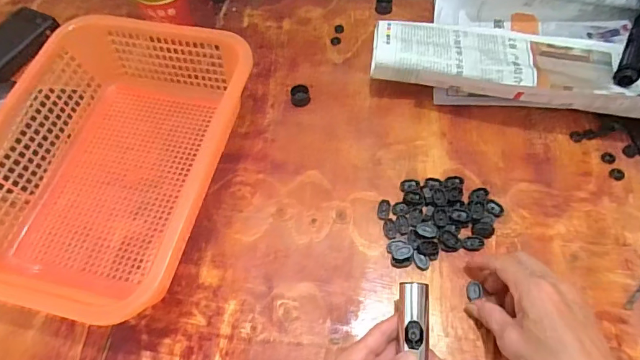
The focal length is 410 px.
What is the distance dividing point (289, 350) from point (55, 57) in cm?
42.9

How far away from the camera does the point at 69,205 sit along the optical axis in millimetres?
488

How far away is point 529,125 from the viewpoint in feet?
1.66

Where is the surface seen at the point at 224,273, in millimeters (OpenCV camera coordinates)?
(-102, 100, 443)

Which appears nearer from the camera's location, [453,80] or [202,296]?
[202,296]

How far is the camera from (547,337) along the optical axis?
0.32m

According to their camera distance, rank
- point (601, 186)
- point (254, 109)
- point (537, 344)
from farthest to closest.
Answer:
point (254, 109)
point (601, 186)
point (537, 344)

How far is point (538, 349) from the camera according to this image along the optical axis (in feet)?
1.05

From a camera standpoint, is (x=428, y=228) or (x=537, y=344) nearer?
(x=537, y=344)

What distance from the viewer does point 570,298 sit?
33.3 centimetres

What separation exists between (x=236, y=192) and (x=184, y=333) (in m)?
0.16

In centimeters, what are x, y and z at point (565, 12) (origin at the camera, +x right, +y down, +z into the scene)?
(33.3, -22.6, 56.1)

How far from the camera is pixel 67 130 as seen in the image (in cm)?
51.4

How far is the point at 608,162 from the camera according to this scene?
471mm

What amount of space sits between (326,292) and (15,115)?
1.277ft

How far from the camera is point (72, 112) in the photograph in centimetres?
51.9

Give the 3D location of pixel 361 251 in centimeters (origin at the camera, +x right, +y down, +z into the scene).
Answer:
(4.5, 7.6, 44.2)

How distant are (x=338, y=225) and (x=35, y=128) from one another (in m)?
0.36

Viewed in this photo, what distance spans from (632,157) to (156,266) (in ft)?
1.70

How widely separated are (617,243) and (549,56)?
0.756 ft

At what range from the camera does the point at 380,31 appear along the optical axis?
494mm

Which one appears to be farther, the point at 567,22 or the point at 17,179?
the point at 567,22

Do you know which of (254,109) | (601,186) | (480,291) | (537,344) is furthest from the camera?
(254,109)
